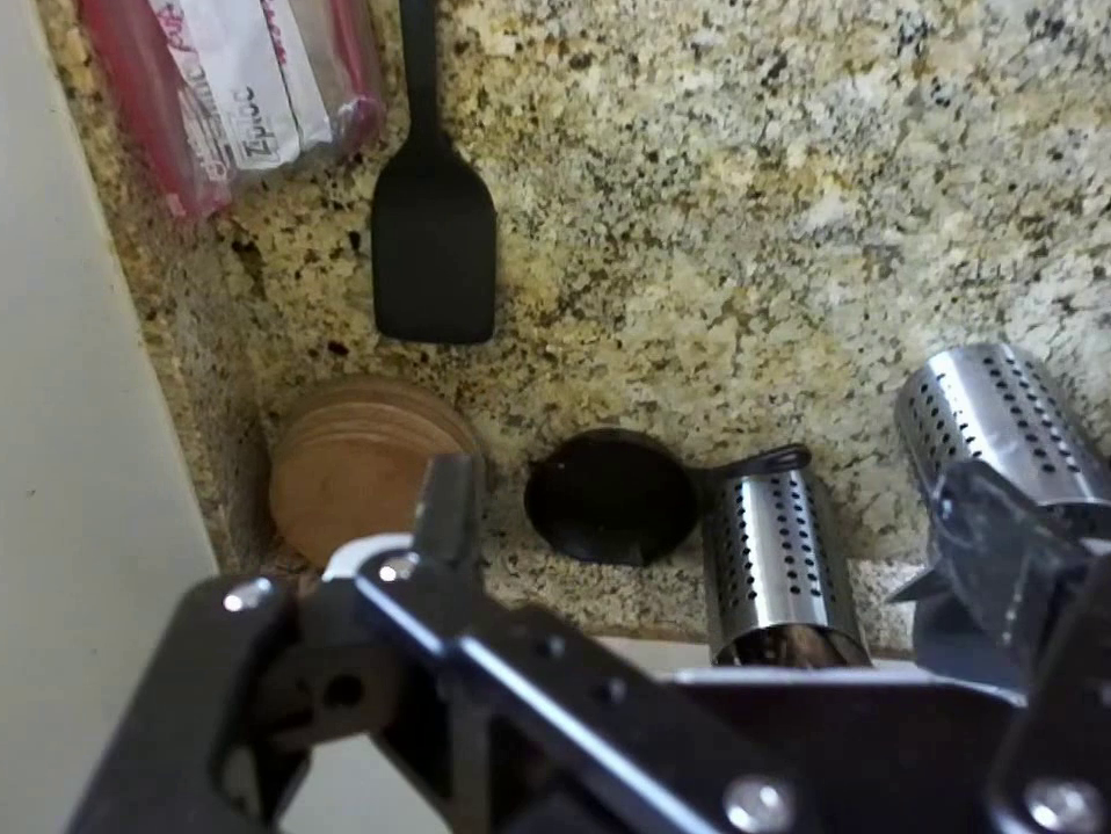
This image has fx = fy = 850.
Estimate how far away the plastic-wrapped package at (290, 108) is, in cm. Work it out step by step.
Actual size ≈ 17.0 cm
Opposite edges: (121, 108), (383, 108)
Apparent size = 383 - 121 = 262 px
Distance = focal length × actual size / apparent size = 850 × 17.0 / 262 = 55.2 cm
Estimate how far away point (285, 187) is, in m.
0.657
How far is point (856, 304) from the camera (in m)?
0.665
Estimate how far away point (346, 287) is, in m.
0.704
